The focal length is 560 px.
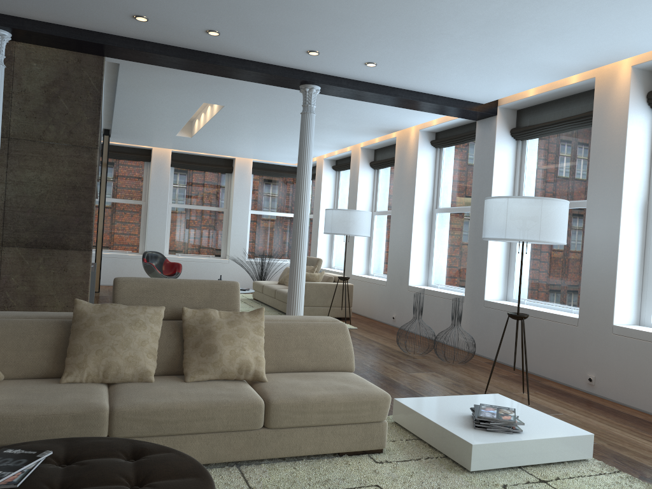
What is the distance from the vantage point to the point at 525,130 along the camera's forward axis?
6.57m

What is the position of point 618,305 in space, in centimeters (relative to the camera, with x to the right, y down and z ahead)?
(264, 55, 509)

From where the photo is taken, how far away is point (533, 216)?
458 cm

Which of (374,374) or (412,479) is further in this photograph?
(374,374)

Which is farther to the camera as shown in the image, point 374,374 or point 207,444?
point 374,374

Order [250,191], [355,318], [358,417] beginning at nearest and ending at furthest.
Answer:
[358,417] → [355,318] → [250,191]

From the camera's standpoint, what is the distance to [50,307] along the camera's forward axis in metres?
5.41

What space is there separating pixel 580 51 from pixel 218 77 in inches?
145

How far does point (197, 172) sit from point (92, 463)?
37.0ft

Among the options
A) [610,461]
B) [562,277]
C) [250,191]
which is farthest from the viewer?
[250,191]

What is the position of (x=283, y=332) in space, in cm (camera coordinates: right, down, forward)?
(-28, 58, 372)

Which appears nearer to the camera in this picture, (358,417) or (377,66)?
(358,417)

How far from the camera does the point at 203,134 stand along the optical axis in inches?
394

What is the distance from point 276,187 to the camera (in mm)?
13620

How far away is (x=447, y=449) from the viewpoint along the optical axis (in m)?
3.32

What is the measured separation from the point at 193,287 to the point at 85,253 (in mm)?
2435

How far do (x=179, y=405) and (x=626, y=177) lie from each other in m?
4.33

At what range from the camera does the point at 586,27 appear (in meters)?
4.27

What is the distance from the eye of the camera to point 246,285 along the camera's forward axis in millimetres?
13055

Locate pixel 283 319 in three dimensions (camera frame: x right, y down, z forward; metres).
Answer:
(-0.29, 0.52, 3.88)

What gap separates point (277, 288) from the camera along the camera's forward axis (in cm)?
972

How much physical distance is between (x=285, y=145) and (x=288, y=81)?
4718 mm

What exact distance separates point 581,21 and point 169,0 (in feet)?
10.1
